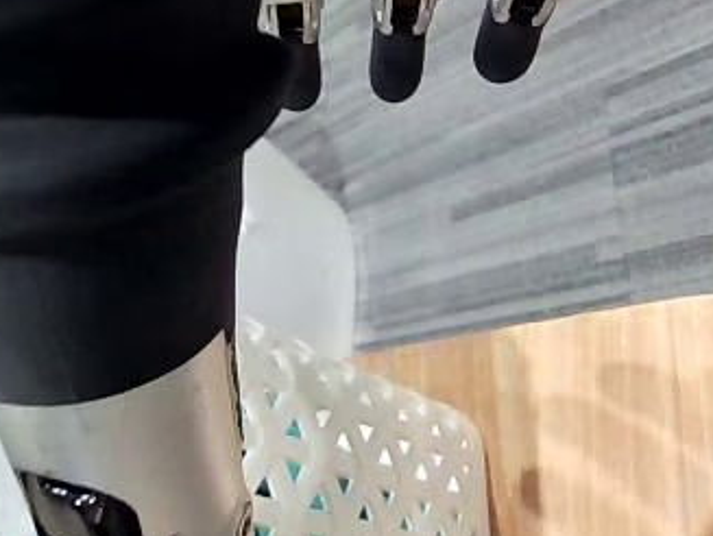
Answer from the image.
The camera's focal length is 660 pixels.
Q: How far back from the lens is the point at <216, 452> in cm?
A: 7.7 centimeters
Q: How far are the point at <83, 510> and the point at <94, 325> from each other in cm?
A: 2.5 centimeters
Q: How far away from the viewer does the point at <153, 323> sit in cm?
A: 6.3 centimeters
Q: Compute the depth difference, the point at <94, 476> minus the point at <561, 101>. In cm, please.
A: -73.0 centimeters
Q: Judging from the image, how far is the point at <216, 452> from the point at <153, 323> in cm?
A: 2.2 centimeters
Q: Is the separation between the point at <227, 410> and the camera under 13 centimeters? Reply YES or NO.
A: YES
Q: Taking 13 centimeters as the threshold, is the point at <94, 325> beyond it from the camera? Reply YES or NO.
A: NO
